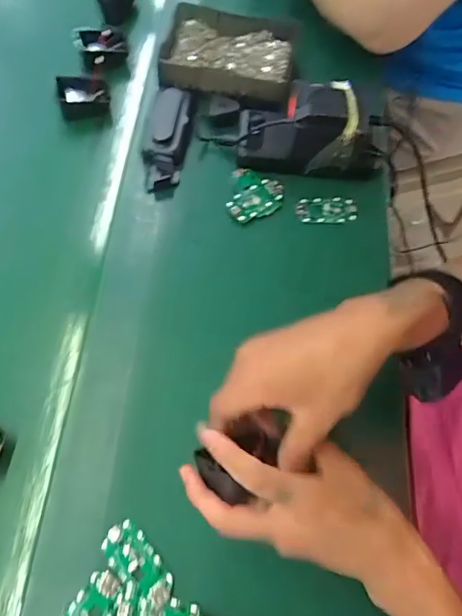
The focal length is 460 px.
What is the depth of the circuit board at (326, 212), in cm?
50.2
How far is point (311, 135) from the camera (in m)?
0.465
